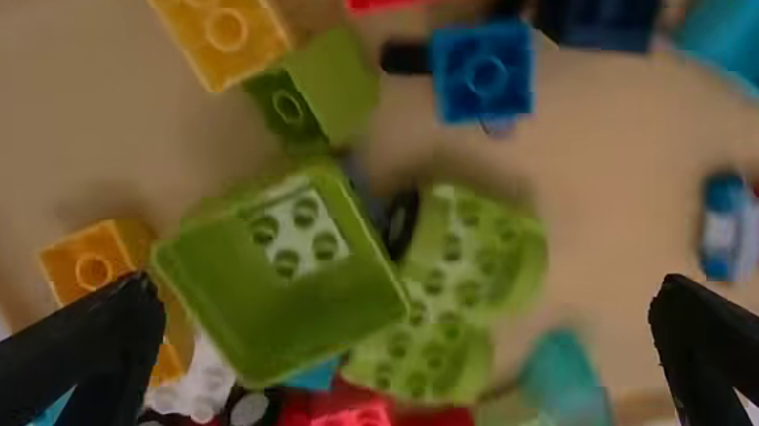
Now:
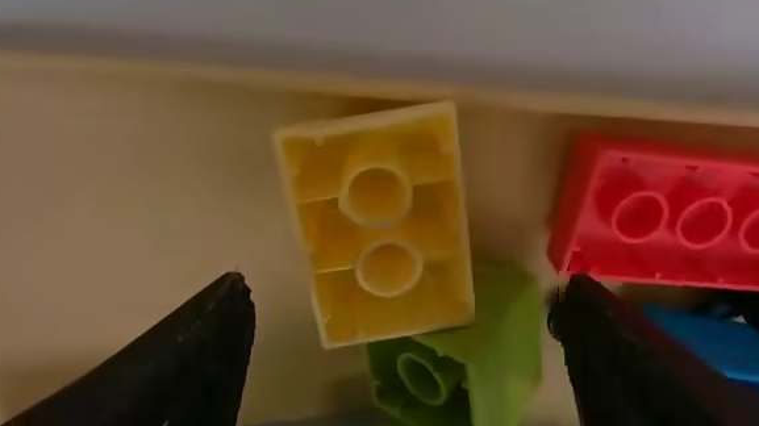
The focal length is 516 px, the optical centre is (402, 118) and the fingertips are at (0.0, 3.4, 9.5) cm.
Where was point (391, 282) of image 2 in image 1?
[233, 40]
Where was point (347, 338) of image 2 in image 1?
[221, 84]
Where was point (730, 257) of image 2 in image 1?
out of view
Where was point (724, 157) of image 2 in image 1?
out of view
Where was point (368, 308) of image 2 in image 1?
[229, 62]
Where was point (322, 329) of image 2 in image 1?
[206, 84]
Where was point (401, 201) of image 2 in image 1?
out of view
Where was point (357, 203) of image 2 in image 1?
out of view
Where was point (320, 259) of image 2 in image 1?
[187, 40]
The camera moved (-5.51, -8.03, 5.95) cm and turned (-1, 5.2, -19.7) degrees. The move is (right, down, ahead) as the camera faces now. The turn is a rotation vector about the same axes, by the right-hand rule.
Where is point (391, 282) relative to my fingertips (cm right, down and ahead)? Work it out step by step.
In image 1: (233, 40)
Lens distortion: small
With the camera's turn undone = (233, 40) rotated by (1, -5.2, 19.7) degrees = (219, -34)
Parallax in y = -34 - 282 = -316 px
Pixels from centre = -34 - 118 = -152 px
Depth = (focal length × move down - pixels from centre × move ahead) / parallax = (516 × (-8.03) - (-152) × 5.95) / (-316) = (-4143.48 - (-904.4)) / (-316) = -3239.08 / (-316) = 10.3 cm
Right of the camera = (x - centre x) × depth / focal length = (391 - 402) × 10.3 / 516 = -0.2 cm
Down from the camera = (y - centre y) × depth / focal length = (282 - 118) × 10.3 / 516 = 3.3 cm
From the fingertips = (right, down, depth) - fingertips = (-0.2, 3.3, 10.3) - (0.0, 3.4, 9.5) = (-0.2, -0.1, 0.8) cm
Between the fingers? maybe
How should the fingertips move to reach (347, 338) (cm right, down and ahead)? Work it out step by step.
In image 1: (221, 84)
Lens distortion: small
With the camera's turn undone = (221, 84) rotated by (1, -5.2, 19.7) degrees = (192, 4)
Parallax in y = 4 - 338 = -334 px
Pixels from centre = 4 - 118 = -114 px
Depth = (focal length × move down - pixels from centre × move ahead) / parallax = (516 × (-8.03) - (-114) × 5.95) / (-334) = (-4143.48 - (-678.3)) / (-334) = -3465.18 / (-334) = 10.4 cm
Right of the camera = (x - centre x) × depth / focal length = (347 - 402) × 10.4 / 516 = -1.1 cm
Down from the camera = (y - centre y) × depth / focal length = (338 - 118) × 10.4 / 516 = 4.4 cm
From the fingertips = (right, down, depth) - fingertips = (-1.1, 4.4, 10.4) - (0.0, 3.4, 9.5) = (-1.1, 1.0, 0.9) cm
Between the fingers? maybe
